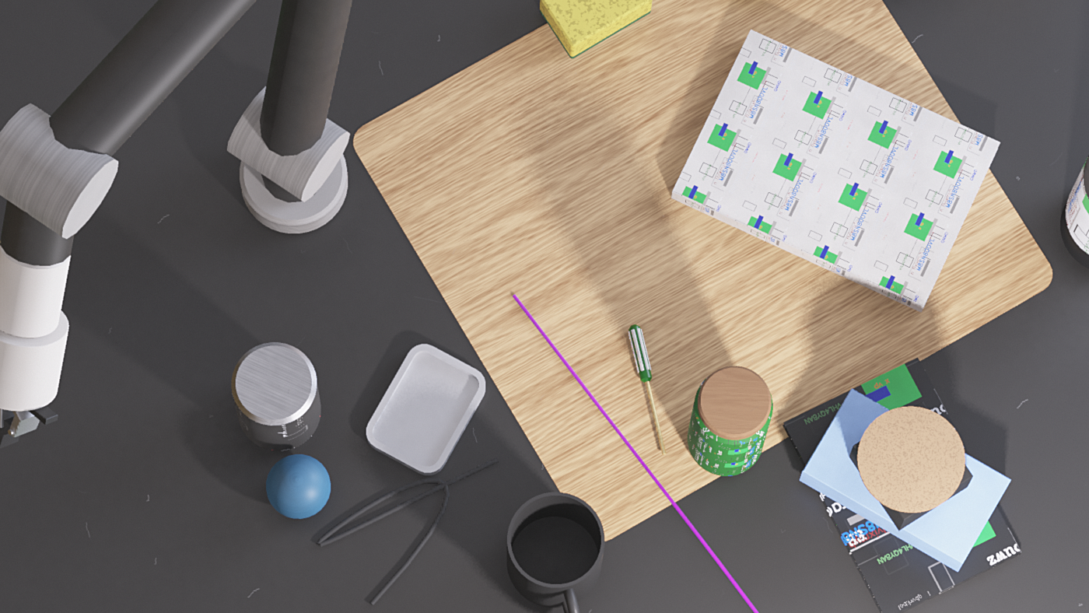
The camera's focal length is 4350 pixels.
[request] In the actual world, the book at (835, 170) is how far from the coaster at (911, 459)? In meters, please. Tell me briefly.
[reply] The actual distance between the book at (835, 170) and the coaster at (911, 459) is close to 0.30m.
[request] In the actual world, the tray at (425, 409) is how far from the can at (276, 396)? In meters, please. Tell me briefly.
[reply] The actual distance between the tray at (425, 409) and the can at (276, 396) is close to 0.17m.
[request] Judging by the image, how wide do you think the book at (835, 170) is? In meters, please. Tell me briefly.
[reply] The width of the book at (835, 170) is 0.17m.
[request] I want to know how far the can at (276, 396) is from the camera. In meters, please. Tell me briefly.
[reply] Along the camera's viewing axis, the can at (276, 396) is 3.76m out.
